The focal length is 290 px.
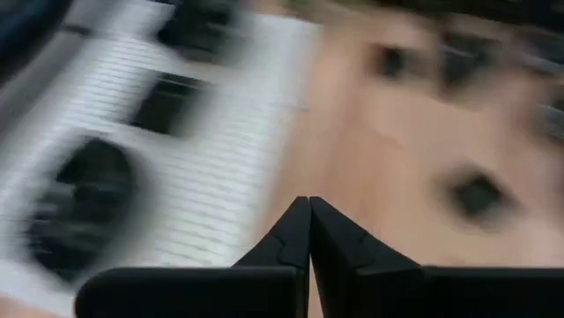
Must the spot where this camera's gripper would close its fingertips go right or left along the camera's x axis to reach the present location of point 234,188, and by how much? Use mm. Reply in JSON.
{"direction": "left", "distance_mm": 47}

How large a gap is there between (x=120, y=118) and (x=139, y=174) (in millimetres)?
62

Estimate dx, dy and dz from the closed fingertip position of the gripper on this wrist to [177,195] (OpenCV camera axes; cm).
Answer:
(-9.1, 0.6, 10.7)

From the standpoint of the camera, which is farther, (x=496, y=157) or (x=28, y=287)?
(x=496, y=157)

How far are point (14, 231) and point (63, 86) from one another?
0.14 meters

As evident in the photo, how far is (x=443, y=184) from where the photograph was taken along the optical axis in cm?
35.9

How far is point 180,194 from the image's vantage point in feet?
0.71

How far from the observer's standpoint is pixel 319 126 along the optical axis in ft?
1.33

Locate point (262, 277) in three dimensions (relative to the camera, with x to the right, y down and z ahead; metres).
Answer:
(-0.003, 0.014, 0.035)

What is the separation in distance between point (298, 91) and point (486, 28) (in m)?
0.35

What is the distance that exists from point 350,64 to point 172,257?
0.39 meters

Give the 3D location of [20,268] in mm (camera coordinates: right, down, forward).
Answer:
(-180, 73, 194)

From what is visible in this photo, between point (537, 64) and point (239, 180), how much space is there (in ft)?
1.68

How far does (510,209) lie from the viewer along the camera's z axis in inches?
13.47

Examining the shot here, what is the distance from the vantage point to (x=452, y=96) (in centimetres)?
42.2

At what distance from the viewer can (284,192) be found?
36.1 cm

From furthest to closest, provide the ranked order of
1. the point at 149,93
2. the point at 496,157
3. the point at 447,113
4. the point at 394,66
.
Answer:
the point at 394,66
the point at 447,113
the point at 496,157
the point at 149,93

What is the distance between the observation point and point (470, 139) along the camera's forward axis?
0.39 metres

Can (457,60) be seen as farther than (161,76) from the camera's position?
Yes

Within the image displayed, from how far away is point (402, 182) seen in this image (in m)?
0.36

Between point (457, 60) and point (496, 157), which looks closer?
point (496, 157)

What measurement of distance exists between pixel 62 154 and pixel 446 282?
28.8 centimetres

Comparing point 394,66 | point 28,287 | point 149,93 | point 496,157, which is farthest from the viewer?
point 394,66

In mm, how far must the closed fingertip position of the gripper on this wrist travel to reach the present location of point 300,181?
258

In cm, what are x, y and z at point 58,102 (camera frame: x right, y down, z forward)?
(-20.9, -5.6, 26.3)

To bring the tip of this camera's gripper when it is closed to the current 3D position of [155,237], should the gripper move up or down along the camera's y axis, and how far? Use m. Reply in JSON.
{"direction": "down", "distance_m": 0.034}

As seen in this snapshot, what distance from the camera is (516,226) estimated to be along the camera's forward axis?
333 millimetres
